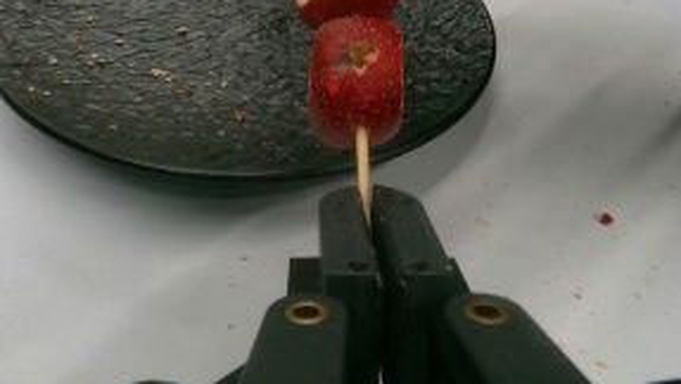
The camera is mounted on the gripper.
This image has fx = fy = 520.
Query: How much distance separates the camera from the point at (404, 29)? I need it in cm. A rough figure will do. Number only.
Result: 24
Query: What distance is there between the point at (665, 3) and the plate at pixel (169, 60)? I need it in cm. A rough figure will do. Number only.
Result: 28
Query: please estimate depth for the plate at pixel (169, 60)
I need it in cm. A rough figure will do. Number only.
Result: 21
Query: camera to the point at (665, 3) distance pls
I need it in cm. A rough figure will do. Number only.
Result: 31
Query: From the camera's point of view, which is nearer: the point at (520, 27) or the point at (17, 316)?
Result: point at (17, 316)
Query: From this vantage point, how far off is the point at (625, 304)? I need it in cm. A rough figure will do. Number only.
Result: 17
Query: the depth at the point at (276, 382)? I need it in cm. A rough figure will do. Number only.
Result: 6
